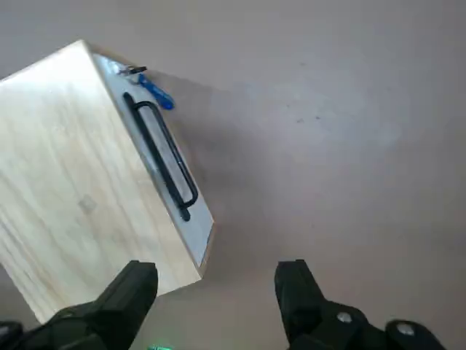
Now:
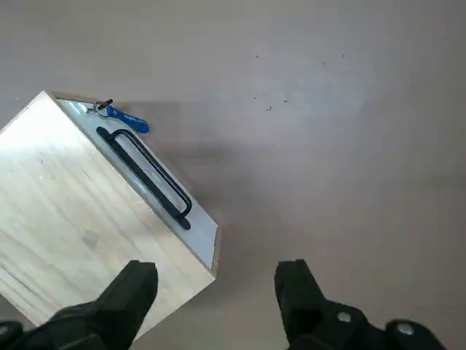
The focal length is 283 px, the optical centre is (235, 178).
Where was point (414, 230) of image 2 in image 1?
[407, 281]
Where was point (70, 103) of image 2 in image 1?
[104, 59]
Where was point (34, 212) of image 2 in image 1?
[37, 161]
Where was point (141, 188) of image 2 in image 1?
[152, 167]
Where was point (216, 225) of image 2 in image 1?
[213, 221]
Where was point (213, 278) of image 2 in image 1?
[200, 278]
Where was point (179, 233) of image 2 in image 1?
[177, 223]
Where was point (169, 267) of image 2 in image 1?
[158, 255]
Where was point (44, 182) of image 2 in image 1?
[56, 134]
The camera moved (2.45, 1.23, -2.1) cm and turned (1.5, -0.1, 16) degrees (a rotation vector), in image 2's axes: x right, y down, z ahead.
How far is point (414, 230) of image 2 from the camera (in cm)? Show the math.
In image 1: (407, 281)
Lens distortion: small
Without the rotation = (407, 281) rotated by (-1.5, 0.1, -16) degrees = (432, 237)
Disparity in x = 432 - 414 = 18 px
Pixels from centre = 432 - 235 = 197 px
Depth = (focal length * move right - pixels from centre * move ahead) / disparity = (283 * 2.45 - 197 * (-2.1)) / 18 = (693.35 - (-413.7)) / 18 = 1107.05 / 18 = 61.5 cm
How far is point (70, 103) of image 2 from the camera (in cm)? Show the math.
In image 1: (104, 59)
Lens distortion: small
Without the rotation = (104, 59) rotated by (-1.5, 0.1, -16) degrees = (79, 108)
Disparity in x = 79 - 70 = 9 px, too small to triangulate
Depth ≈ 40.0 cm
